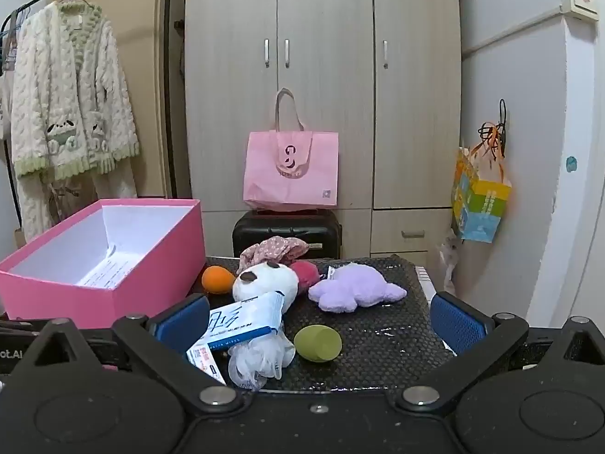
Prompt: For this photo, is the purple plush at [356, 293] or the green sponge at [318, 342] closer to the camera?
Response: The green sponge.

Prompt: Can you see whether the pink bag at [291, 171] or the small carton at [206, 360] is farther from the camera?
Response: The pink bag.

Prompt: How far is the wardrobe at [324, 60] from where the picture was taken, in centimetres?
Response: About 113.8 centimetres.

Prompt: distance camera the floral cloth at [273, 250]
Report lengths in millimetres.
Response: About 462 millimetres.

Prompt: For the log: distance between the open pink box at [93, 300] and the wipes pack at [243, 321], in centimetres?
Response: About 15.5 centimetres.

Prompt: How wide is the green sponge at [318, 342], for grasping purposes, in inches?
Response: About 2.0 inches.

